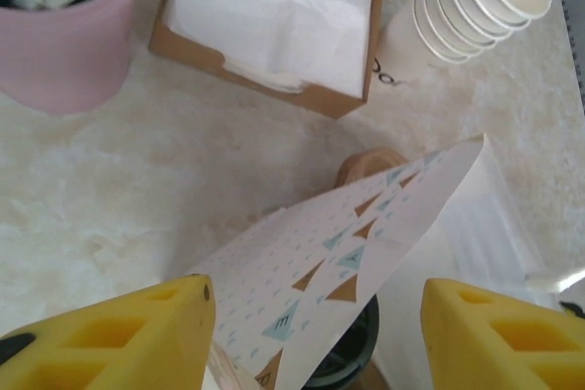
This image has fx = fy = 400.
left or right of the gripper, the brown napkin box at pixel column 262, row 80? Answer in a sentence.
From the hand's current position, the brown napkin box at pixel column 262, row 80 is to the left.
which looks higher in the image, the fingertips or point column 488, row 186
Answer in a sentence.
Point column 488, row 186 is higher in the image.
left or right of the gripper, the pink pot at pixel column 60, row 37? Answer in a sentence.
From the hand's current position, the pink pot at pixel column 60, row 37 is to the left.
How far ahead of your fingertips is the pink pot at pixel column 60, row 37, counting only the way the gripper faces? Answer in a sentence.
In the gripper's forward direction, the gap from the tips to the pink pot at pixel column 60, row 37 measures 14.9 cm.
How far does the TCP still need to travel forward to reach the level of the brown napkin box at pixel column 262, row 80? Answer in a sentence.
The forward distance from the fingertips along the tool axis to the brown napkin box at pixel column 262, row 80 is 29.3 cm.
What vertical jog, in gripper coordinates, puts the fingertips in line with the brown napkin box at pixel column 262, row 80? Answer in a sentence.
In gripper coordinates, the vertical correction needed to align with the brown napkin box at pixel column 262, row 80 is 3.1 cm down.
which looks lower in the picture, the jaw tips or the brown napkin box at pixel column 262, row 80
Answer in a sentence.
In the picture, the jaw tips appear lower than the brown napkin box at pixel column 262, row 80.
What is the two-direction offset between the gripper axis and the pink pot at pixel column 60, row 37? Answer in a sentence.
To line the gripper up with the pink pot at pixel column 60, row 37 in its own frame, it should move 14.1 cm left and 3.4 cm up.
